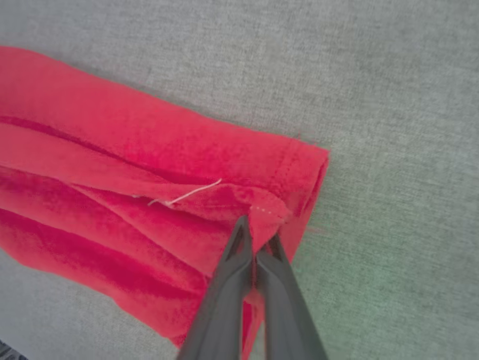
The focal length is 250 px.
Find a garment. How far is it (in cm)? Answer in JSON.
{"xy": [63, 148], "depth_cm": 12.6}
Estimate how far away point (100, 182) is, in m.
0.117
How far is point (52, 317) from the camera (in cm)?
16.1
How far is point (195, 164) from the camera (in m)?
0.114
